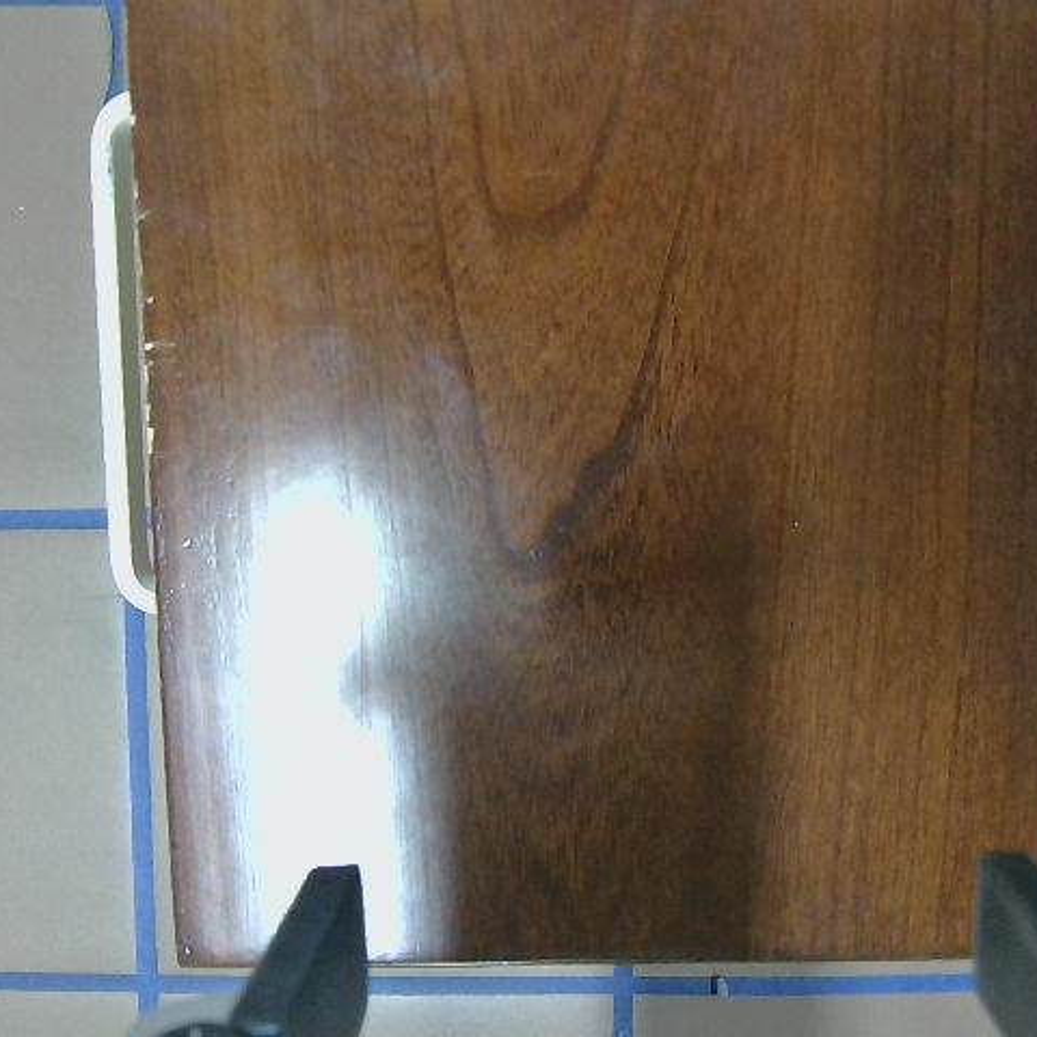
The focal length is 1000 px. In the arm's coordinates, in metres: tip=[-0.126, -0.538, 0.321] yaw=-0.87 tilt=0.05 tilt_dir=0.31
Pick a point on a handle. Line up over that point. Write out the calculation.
Handle: at (111, 141)
Going straight down, the gripper lands at: (624, 702)
Error right in the picture: about -0.155 m
Error up in the picture: about 0.170 m
Picture right, in the arm's axes = (cos(yaw), sin(yaw)) = (cos(-0.87), sin(-0.87)) = (0.645, -0.764)
Picture up, in the arm's axes = (-sin(yaw), cos(yaw)) = (0.764, 0.645)
Move = error right * picture right + error up * picture up = -0.155 * (0.645, -0.764) + 0.170 * (0.764, 0.645) = (0.030, 0.228) m
New position = tip + move = (-0.126, -0.538) + (0.030, 0.228) = (-0.096, -0.310) m
Length of the move = sqrt(0.030^2 + 0.228^2) = 0.230 m
Lined up before moving (within 0.02 m)? 0.230 >= 0.02, so no
